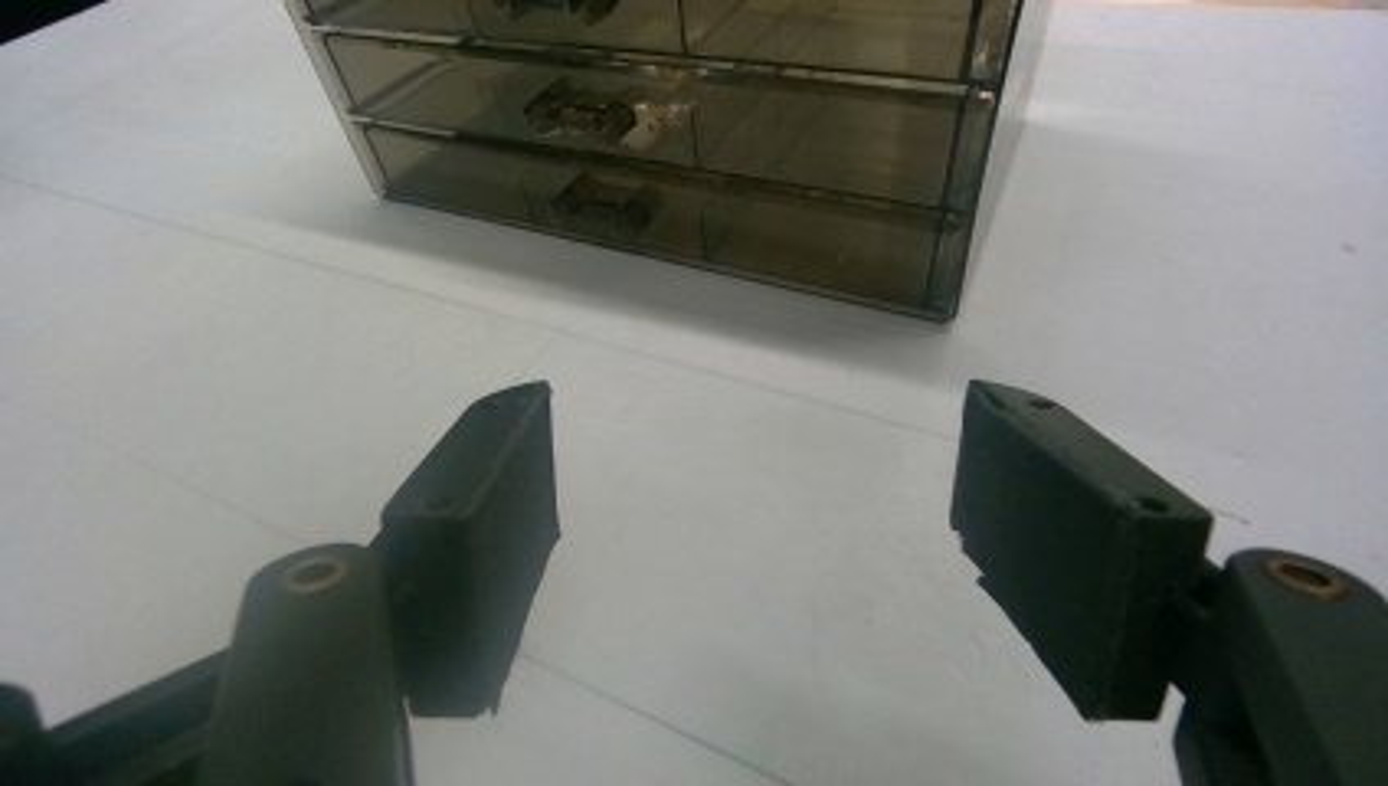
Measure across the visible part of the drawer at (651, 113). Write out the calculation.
True size ≈ 2.9 cm
Edges: (645, 159), (659, 66)
Size in the image = sqrt((659 - 645)^2 + (159 - 66)^2) = 94 px
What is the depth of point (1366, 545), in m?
0.154
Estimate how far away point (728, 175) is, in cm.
20.9
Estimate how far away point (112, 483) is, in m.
0.204
